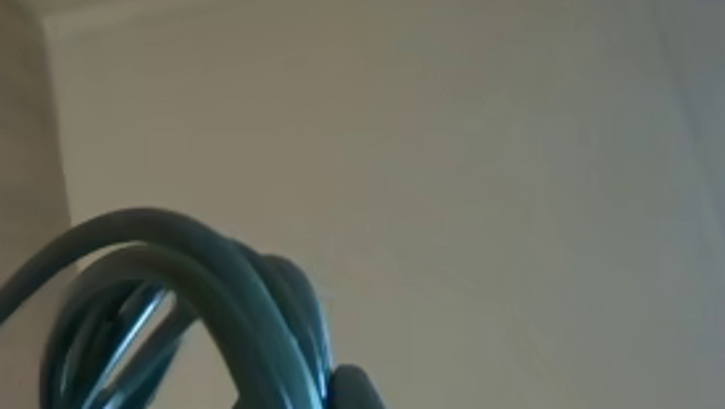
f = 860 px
From the viewpoint of this photo, point (x=375, y=178) is 35in away.
Looking through the camera, point (x=663, y=294) is about 34in away.
The Euclidean distance from point (x=375, y=178) to point (x=77, y=72) measures 14in.
The estimated depth of point (x=536, y=114) from the camera is 35in.
